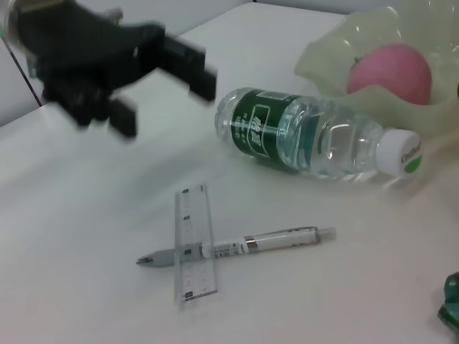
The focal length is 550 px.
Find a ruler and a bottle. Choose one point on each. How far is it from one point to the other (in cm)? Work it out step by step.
Ruler: at (194, 271), depth ≈ 40.1 cm
Bottle: at (310, 135), depth ≈ 41.7 cm
Gap in the image plane ≈ 13.3 cm
Depth gap = 41.7 - 40.1 = 1.6 cm
Straight-line distance = √(gap in the image plane² + depth gap²) = √(13.3² + 1.6²) = 13.4 cm
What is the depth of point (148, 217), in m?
0.484
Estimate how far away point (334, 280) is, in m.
0.349
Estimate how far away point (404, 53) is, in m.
0.446
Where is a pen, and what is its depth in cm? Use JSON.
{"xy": [299, 235], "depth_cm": 38.3}
